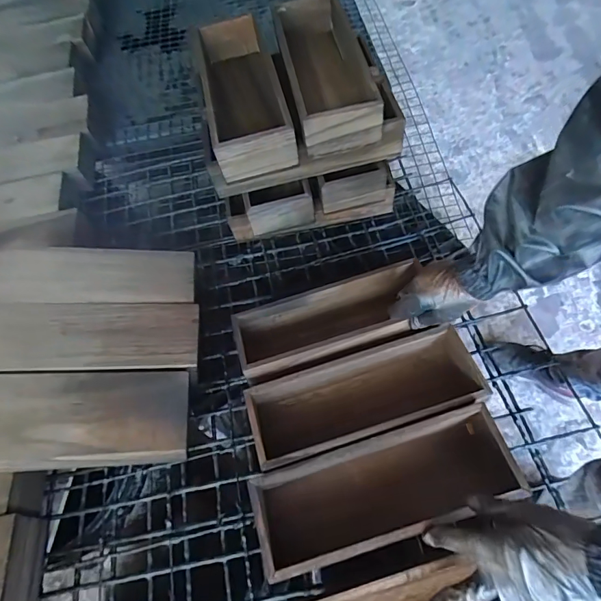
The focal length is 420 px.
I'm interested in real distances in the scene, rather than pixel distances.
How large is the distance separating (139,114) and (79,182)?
235 millimetres

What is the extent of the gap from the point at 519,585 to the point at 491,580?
0.082ft

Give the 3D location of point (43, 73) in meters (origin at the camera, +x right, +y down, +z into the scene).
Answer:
(-0.569, -0.502, 0.926)

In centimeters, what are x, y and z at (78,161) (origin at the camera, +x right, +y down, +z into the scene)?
(-44.2, -27.6, 83.3)

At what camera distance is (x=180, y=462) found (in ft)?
1.808

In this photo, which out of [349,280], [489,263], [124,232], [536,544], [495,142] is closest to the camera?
[536,544]

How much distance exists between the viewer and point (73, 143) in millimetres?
831

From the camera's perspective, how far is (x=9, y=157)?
2.659ft

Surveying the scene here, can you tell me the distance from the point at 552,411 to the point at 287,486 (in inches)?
30.14

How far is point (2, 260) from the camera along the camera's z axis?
0.589m

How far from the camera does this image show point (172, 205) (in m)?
0.810

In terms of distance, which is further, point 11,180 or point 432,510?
point 11,180

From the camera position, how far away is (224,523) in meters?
0.508

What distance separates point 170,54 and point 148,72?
2.89 inches

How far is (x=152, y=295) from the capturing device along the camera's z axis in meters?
0.609

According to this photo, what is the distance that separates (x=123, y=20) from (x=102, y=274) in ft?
2.827

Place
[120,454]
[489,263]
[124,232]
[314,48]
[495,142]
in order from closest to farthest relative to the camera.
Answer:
[489,263], [120,454], [314,48], [124,232], [495,142]

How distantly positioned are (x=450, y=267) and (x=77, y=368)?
0.472 meters

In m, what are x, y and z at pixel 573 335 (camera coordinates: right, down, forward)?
(0.693, 0.090, 1.063)

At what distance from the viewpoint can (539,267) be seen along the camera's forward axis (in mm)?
409

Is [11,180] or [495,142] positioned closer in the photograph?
[11,180]

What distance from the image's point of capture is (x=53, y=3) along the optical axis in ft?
3.425

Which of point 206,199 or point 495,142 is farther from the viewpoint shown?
point 495,142
